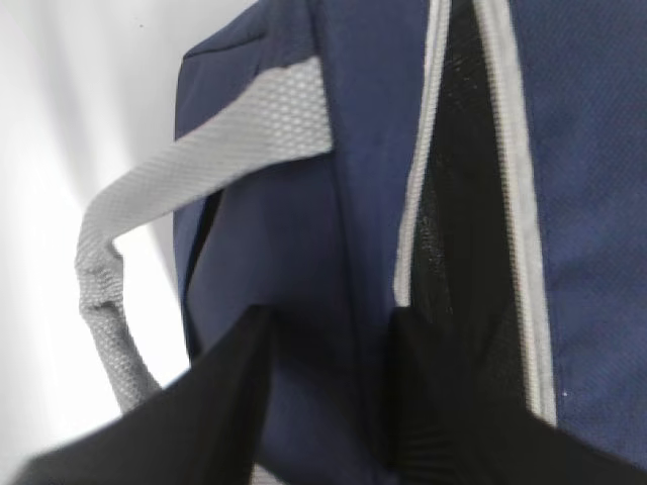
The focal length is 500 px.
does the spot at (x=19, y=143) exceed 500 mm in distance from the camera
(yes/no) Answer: No
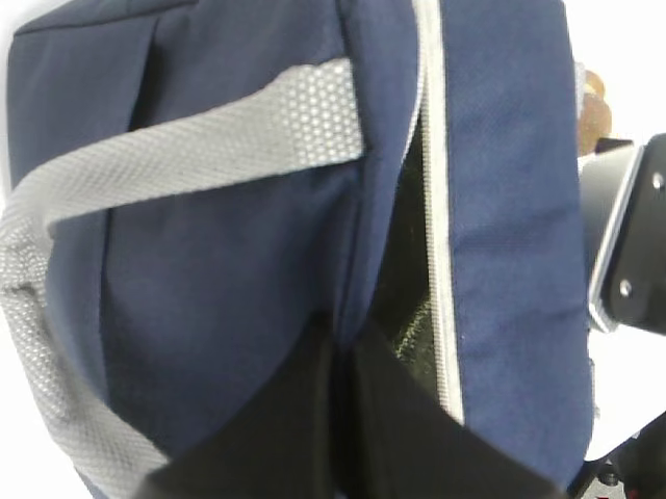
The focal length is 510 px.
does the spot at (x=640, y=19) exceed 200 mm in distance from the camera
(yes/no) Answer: Yes
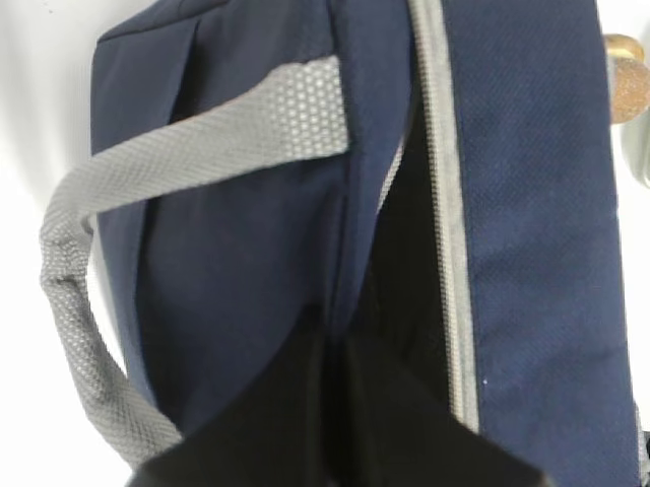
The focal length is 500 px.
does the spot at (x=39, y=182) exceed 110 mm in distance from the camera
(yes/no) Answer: Yes
